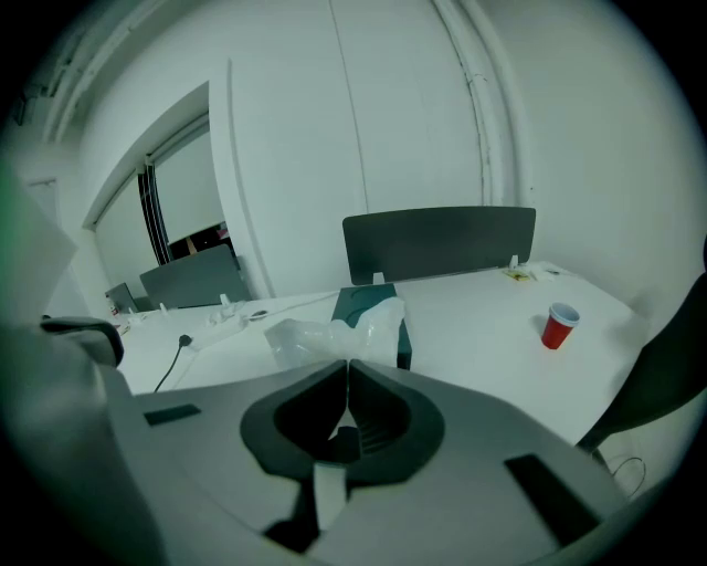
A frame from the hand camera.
Query: How much distance separates the camera from pixel column 404, row 140 (inches)?
Result: The estimated depth of pixel column 404, row 140 from the camera is 19.4 inches.
Query: What is the true 3D distance from pixel column 486, row 367 to pixel column 404, row 140 (inches)?
Result: The estimated distance from pixel column 404, row 140 to pixel column 486, row 367 is 28.4 inches.
Query: am i right that pixel column 272, row 190 is further from camera than pixel column 268, row 297
(Y/N)
Result: N
Query: Looking at this photo, is pixel column 411, row 243 farther from the camera than pixel column 253, row 261? (Y/N)
Result: N
Query: How far does the camera sit from pixel column 410, row 287 (inches)?
Result: Pixel column 410, row 287 lies at roughly 22.3 inches from the camera.
Query: 23 inches — is pixel column 486, row 367 closer than that to the camera? (Y/N)
Result: Y
